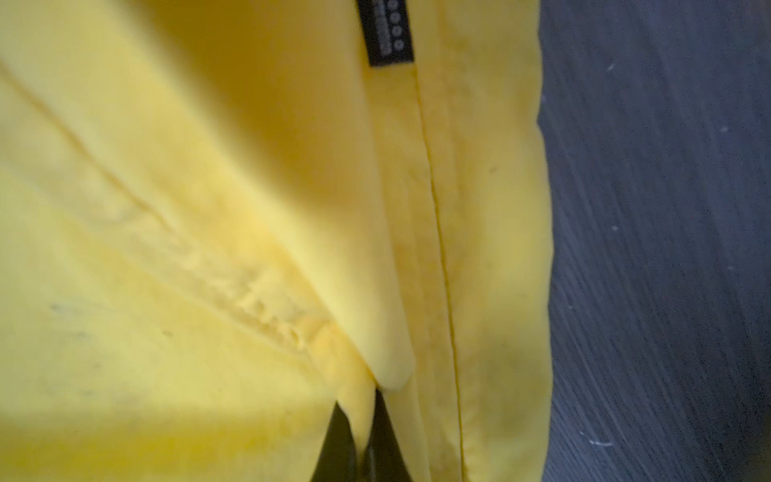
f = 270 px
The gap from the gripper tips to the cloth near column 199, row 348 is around 2.2 in.
